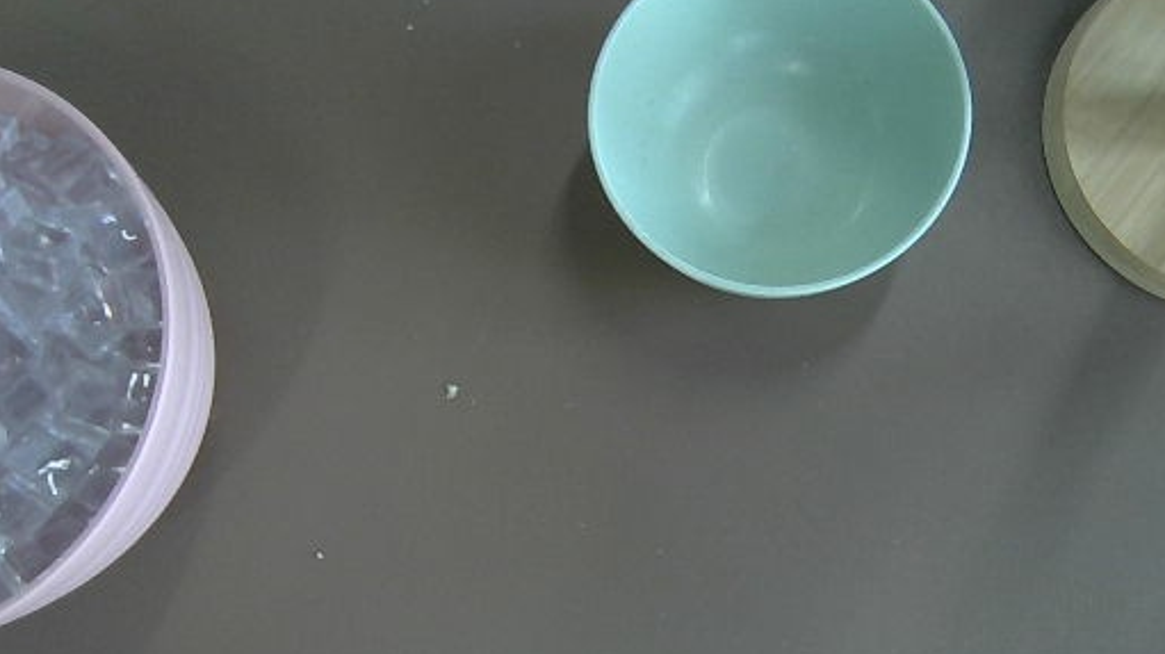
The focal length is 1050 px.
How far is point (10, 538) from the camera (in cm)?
34.7
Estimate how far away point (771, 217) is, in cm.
41.3
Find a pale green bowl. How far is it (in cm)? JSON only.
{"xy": [778, 90], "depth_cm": 41.4}
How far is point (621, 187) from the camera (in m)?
0.38
